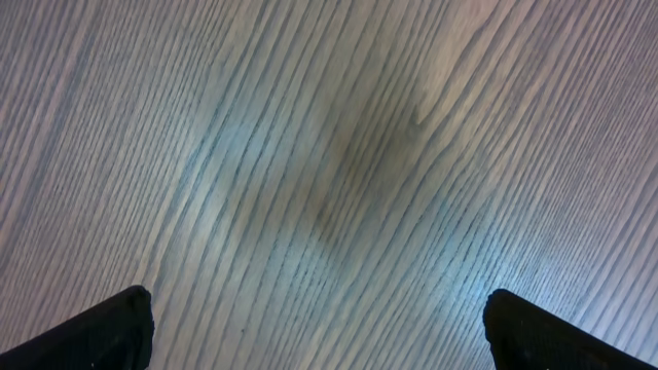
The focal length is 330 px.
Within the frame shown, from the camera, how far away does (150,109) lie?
0.205m

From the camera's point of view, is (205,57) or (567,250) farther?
(567,250)

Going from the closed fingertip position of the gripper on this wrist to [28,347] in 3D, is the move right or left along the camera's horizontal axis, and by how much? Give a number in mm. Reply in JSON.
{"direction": "left", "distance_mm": 54}

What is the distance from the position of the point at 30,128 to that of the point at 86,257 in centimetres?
8.7

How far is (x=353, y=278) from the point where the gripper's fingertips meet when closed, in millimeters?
131

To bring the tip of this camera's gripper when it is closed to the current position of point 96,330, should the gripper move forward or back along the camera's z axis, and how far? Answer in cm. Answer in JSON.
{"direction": "back", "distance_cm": 2.4}

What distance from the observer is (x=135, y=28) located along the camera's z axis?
0.654ft

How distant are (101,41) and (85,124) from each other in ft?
0.169

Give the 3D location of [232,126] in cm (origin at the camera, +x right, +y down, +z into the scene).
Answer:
(-5.8, -3.5, 20.8)

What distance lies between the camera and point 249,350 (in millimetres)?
226

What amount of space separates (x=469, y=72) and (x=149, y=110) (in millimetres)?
201

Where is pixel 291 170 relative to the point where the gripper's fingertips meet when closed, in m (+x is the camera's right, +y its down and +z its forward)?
(-0.022, -0.043, 0.117)

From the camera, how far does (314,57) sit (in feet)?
0.670

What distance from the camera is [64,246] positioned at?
214 mm

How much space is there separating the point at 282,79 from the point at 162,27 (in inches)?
3.07

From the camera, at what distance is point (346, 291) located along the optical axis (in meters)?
0.223

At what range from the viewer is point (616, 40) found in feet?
0.684

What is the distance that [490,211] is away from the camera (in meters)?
0.219

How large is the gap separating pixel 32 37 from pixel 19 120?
5.1 cm

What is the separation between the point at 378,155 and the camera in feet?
0.697

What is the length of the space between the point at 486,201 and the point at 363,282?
0.318ft

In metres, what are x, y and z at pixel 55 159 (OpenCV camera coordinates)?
(-0.170, -0.015, 0.207)

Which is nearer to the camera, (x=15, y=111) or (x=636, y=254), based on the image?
(x=15, y=111)

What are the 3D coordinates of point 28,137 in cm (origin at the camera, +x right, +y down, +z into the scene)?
(-18.5, -2.9, 20.5)

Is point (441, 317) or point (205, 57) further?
point (441, 317)
